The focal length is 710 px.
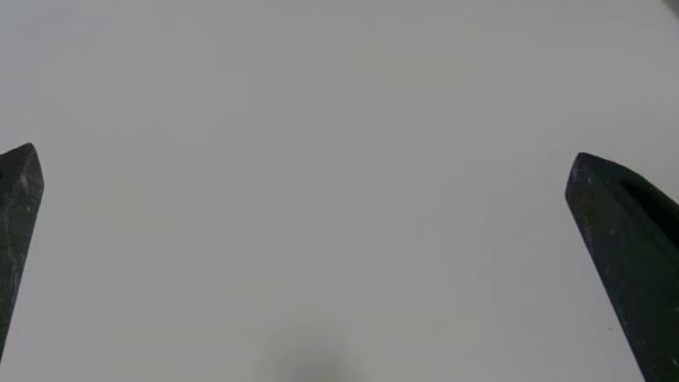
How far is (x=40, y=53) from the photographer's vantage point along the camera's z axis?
30.9cm

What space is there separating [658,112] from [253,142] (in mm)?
154

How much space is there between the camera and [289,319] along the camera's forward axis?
0.214 m

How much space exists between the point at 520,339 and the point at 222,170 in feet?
0.381

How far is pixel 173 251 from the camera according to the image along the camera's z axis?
231mm

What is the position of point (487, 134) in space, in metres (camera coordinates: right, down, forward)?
(0.054, -0.021, 0.276)

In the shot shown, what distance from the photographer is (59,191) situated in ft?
0.815

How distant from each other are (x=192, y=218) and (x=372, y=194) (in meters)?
0.063

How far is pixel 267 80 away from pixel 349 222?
0.086 meters

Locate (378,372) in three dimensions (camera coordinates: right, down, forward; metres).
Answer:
(0.010, 0.051, 0.203)

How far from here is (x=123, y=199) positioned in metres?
0.247

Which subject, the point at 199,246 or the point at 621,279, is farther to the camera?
the point at 199,246

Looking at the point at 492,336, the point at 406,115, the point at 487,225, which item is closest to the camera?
the point at 492,336

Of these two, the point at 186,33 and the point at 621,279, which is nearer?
the point at 621,279

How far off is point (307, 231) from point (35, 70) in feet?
0.501

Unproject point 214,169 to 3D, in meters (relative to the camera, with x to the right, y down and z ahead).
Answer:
(-0.046, -0.008, 0.259)

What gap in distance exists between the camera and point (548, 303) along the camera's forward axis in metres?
0.222

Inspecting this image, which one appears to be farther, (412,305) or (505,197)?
(505,197)

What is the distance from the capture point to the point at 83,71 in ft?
0.983

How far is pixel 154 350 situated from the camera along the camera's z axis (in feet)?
0.671

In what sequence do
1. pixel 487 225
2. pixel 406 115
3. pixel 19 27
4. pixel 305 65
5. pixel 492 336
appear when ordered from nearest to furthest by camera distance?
pixel 492 336, pixel 487 225, pixel 406 115, pixel 305 65, pixel 19 27

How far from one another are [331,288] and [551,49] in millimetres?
159

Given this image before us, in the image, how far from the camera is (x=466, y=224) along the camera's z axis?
0.798 feet
